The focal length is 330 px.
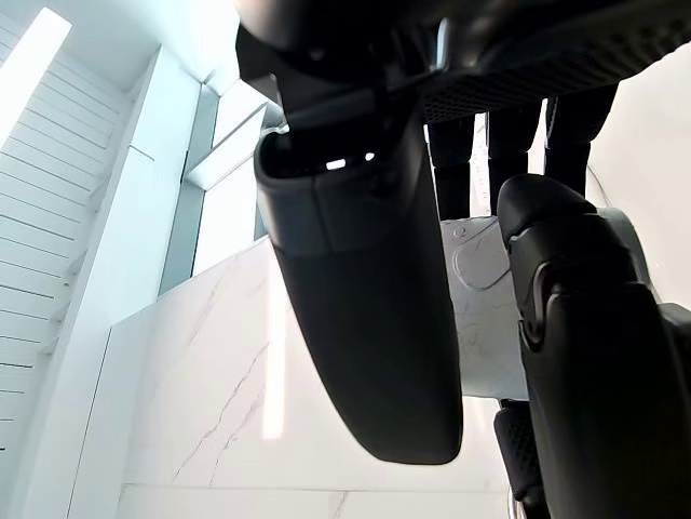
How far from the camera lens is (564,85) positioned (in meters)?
0.061

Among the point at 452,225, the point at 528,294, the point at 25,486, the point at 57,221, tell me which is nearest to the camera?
the point at 528,294

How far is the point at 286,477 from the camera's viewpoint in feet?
2.186

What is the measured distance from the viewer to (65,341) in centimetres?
129.9

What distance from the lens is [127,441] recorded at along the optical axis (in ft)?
3.407

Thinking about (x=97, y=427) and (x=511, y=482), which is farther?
(x=97, y=427)

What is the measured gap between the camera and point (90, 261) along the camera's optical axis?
1.453 metres

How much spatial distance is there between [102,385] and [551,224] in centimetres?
168.9

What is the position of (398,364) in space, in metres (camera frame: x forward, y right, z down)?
(0.065, 0.009, 0.020)

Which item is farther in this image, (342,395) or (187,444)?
(187,444)

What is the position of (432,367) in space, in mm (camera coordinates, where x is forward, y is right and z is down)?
(67, 16, 21)

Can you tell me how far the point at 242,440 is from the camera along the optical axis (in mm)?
770

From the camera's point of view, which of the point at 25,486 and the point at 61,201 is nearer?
the point at 25,486

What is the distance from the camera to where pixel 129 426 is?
1.069 m

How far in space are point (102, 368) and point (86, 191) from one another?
1094 millimetres

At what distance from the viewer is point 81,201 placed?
5.984 feet

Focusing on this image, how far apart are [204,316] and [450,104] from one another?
1139 mm

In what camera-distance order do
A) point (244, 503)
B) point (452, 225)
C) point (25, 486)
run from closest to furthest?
point (452, 225) < point (244, 503) < point (25, 486)

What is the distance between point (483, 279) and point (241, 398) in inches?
33.85

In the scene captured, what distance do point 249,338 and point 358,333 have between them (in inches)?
35.50

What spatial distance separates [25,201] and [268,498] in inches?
75.76

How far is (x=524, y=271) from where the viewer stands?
0.070 m

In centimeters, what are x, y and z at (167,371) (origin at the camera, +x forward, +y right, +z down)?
(106.4, -60.7, 35.0)
